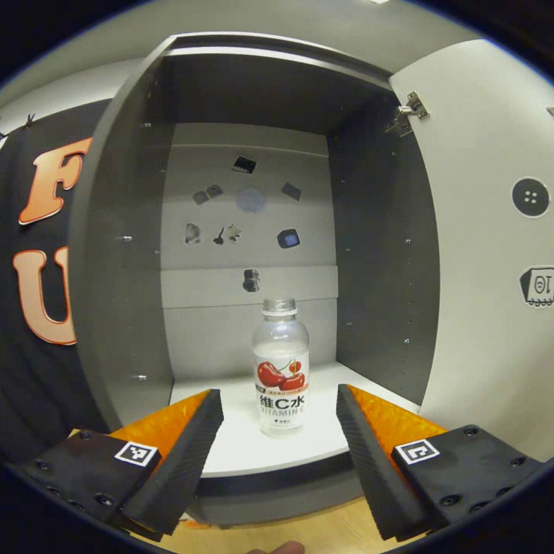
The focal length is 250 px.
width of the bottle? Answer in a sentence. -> The bottle is roughly 5.8 cm across.
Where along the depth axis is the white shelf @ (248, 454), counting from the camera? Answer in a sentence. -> The camera is separated from the white shelf by 22.0 cm.
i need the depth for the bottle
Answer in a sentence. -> The bottle sits 23.9 cm from the camera.
